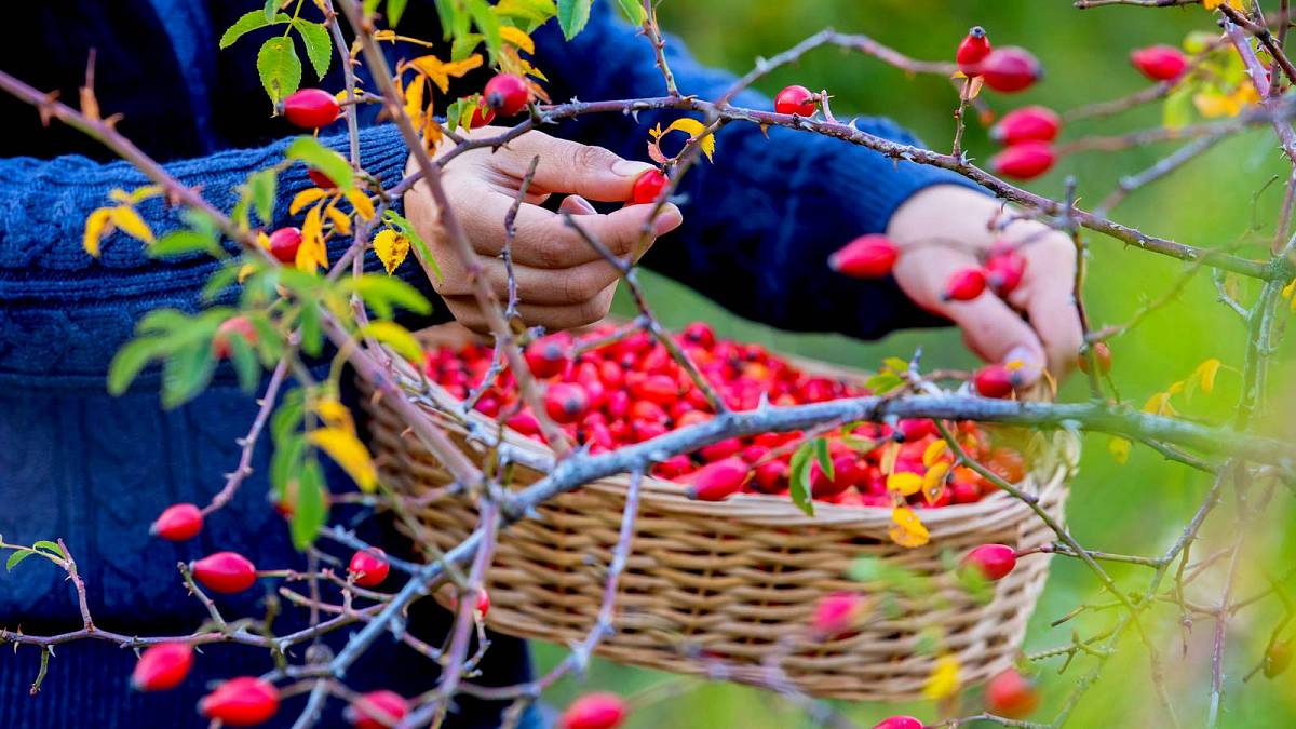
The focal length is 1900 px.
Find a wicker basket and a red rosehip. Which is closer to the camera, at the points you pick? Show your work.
Wicker basket: pixel (744, 572), depth ≈ 85.0 cm
Red rosehip: pixel (241, 702), depth ≈ 53.1 cm
Comparison: 53.1 < 85.0
Closer to the camera: red rosehip
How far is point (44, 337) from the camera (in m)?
0.808
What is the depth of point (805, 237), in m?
1.022
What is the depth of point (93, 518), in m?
0.901
